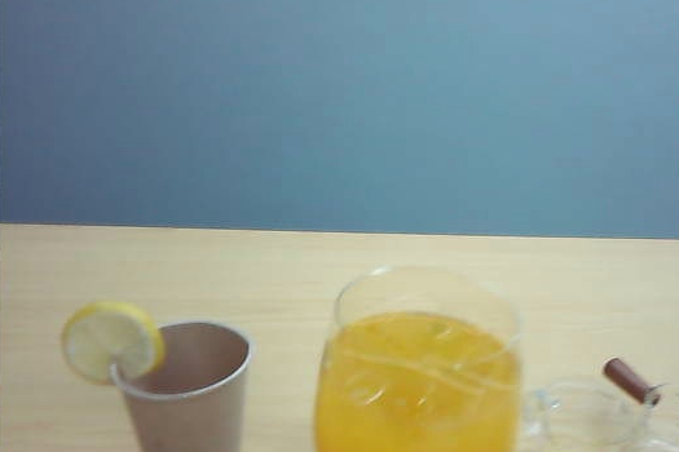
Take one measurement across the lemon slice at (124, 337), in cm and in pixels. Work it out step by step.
True size ≈ 5.3 cm
Edge pixels: (63, 352), (160, 330)
Apparent size = sqrt((160 - 63)^2 + (352 - 330)^2) = 99 px
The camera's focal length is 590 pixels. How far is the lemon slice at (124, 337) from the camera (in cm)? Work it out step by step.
Distance from the camera = focal length * true size / apparent size = 590 * 5.3 / 99 = 31.6 cm
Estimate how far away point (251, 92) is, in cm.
169.9
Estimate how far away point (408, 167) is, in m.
1.891
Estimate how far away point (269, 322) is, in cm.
54.9
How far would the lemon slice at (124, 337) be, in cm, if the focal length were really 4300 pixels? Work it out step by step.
Distance from the camera = focal length * true size / apparent size = 4300 * 5.3 / 99 = 230.2 cm
